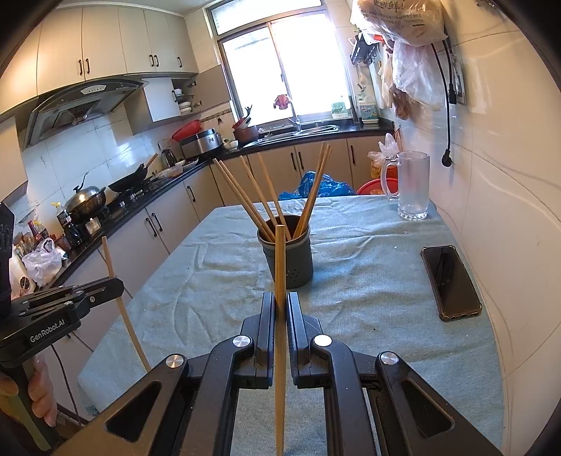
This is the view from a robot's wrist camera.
The point at column 314, row 300: more than 0.2 metres from the lens or not? Yes or no?
yes
Would you say the point at column 449, row 297 sits under 0.1 metres away from the camera? Yes or no?
no
Determine the distance from the point at column 314, row 300 to the point at column 171, row 117. (in m)
1.89 metres
